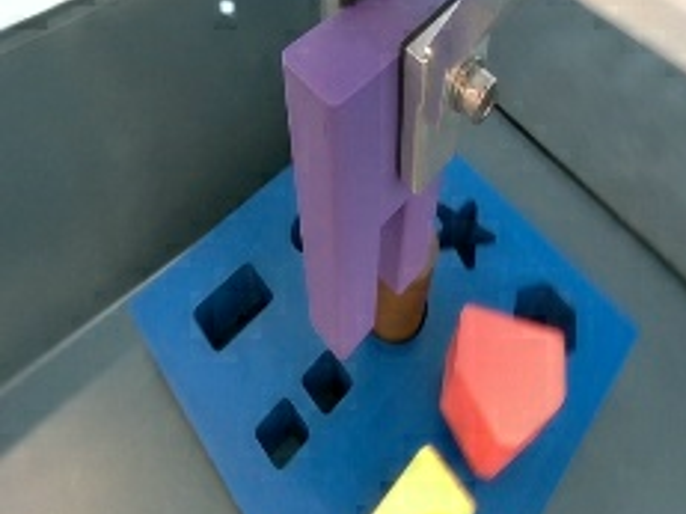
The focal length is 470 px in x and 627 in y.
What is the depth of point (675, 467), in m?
0.307
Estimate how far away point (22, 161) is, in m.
0.265
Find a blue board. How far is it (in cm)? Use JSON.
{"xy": [304, 462], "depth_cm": 24.6}
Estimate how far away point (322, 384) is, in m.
0.285
